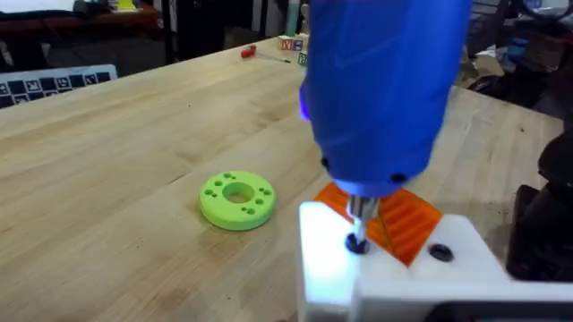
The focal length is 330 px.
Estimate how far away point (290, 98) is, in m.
0.662
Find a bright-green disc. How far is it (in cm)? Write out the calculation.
Pixel: (237, 196)
Opposite edges: (200, 200), (275, 200)
Span in pixels = 275 - 200 = 75 px
True span ≈ 8.6 cm
Depth = focal length × true span / span in pixels = 330 × 8.6 / 75 = 37.8 cm
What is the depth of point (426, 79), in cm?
8.3
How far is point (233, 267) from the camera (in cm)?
32.6
